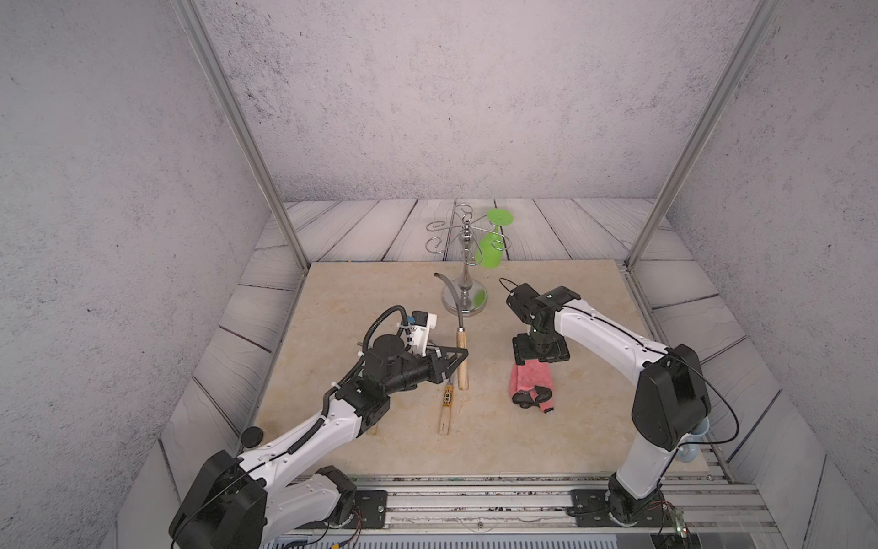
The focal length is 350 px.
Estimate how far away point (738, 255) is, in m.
0.813
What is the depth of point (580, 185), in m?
1.048
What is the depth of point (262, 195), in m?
1.019
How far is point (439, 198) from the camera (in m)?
1.086
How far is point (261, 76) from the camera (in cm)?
81.5
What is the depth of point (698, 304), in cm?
95.0
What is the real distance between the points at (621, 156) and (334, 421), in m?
0.983
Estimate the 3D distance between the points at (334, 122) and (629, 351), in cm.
86.9
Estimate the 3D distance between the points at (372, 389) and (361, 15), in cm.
77.4
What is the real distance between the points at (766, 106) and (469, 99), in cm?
64.4
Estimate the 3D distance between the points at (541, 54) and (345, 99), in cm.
47.8
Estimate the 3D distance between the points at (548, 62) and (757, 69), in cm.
45.0
